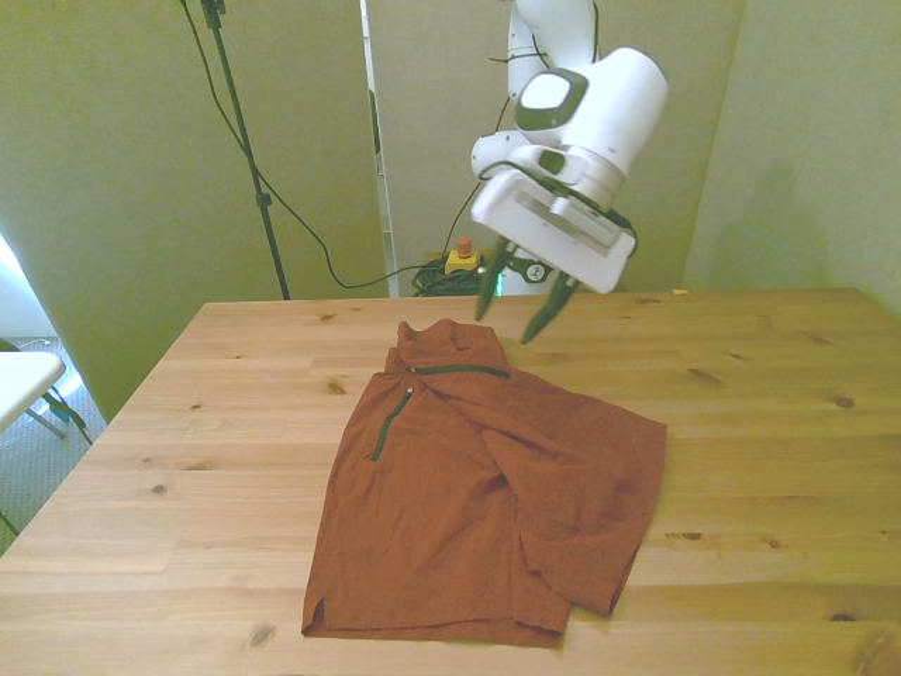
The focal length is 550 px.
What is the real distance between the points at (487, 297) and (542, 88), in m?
0.256
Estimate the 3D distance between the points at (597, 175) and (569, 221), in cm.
6.1
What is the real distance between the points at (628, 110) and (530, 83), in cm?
13.6
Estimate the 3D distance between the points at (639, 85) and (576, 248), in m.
0.185
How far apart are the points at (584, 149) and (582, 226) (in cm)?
8.6
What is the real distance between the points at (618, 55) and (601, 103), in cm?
6.0
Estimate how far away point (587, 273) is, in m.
0.662
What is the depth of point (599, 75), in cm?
61.8
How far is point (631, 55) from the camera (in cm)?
60.4
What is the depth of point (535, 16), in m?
0.766
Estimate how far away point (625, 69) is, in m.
0.600
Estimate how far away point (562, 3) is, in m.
0.745
